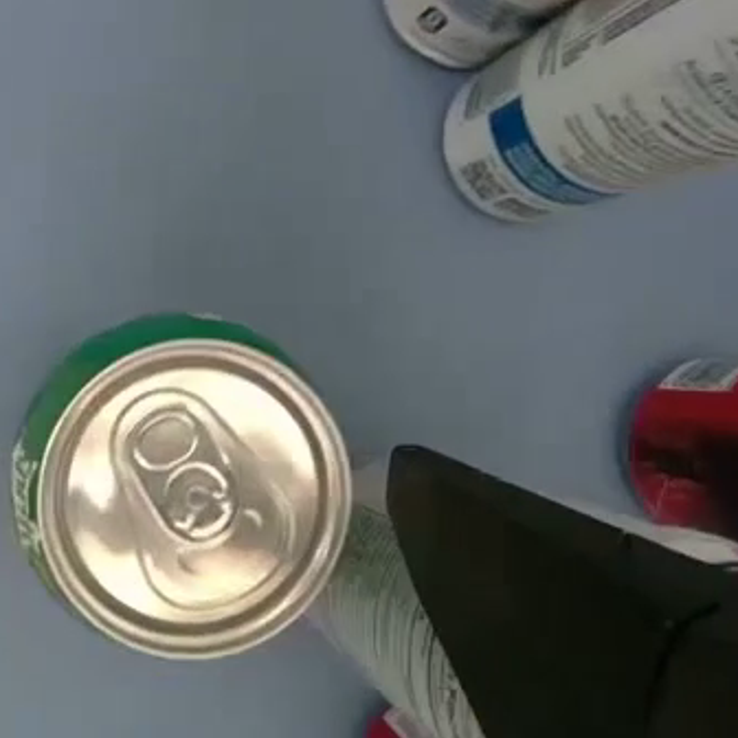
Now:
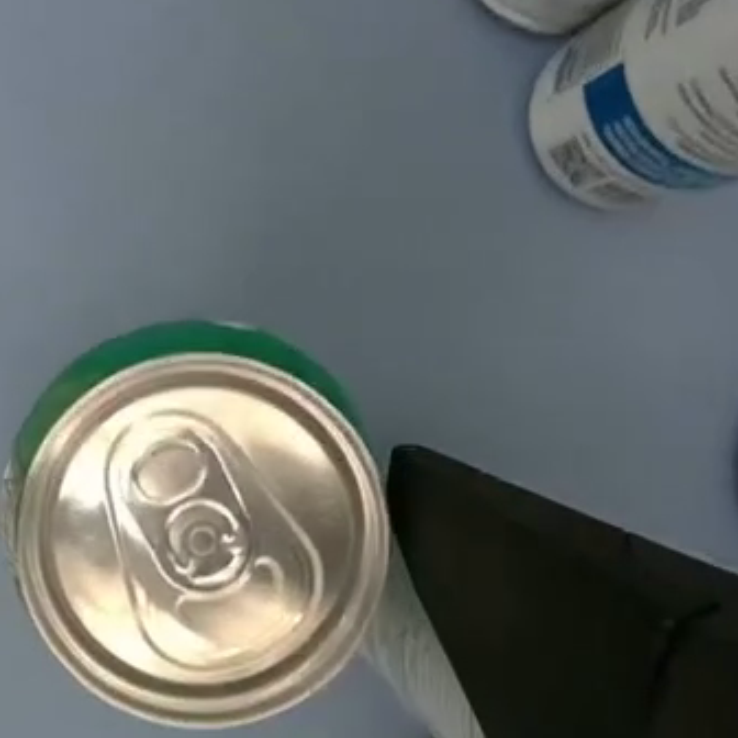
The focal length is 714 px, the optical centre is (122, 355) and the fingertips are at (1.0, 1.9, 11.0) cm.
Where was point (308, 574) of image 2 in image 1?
[284, 524]
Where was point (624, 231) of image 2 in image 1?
[526, 239]
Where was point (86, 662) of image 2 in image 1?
[97, 607]
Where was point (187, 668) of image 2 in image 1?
[183, 609]
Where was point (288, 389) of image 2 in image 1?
[265, 370]
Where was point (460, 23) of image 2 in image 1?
[383, 56]
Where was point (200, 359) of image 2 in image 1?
[191, 344]
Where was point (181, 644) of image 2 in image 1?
[179, 588]
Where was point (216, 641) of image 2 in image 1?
[208, 585]
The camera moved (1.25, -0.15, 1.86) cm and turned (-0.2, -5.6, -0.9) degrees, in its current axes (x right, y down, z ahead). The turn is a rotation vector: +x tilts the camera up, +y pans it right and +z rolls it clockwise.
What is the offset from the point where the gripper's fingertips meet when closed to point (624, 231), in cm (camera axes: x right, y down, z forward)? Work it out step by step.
Match in image 1: (526, 239)
Lens distortion: small
Without the rotation = (526, 239) rotated by (0.2, 5.6, 0.9) degrees = (626, 236)
Disparity in y = 236 - 231 = 5 px, too small to triangulate
Depth: about 22.4 cm
Right of the camera: about 16.0 cm
Down from the camera: about -3.9 cm
From the fingertips = (right, down, depth) - fingertips = (16.0, -3.9, 22.4) - (1.0, 1.9, 11.0) = (15.0, -5.8, 11.4) cm
If I closed now, would that point be between the fingertips? no
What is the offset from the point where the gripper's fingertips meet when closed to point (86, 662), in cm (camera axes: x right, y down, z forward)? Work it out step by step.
Match in image 1: (97, 607)
Lens distortion: small
Without the rotation = (97, 607) rotated by (0.2, 5.6, 0.9) degrees = (163, 605)
Disparity in x = 163 - 86 = 77 px
Pixels from centre = 163 - 122 = 41 px
Depth = (focal length * move right - pixels from centre * move ahead) / disparity = (714 * 1.25 - 41 * 1.86) / 77 = (892.5 - 76.26) / 77 = 816.24 / 77 = 10.6 cm
Right of the camera = (x - centre x) * depth / focal length = (86 - 122) * 10.6 / 714 = -0.5 cm
Down from the camera = (y - centre y) * depth / focal length = (662 - 355) * 10.6 / 714 = 4.6 cm
From the fingertips = (right, down, depth) - fingertips = (-0.5, 4.6, 10.6) - (1.0, 1.9, 11.0) = (-1.5, 2.7, -0.4) cm
If I closed now, would that point be between the fingertips? no
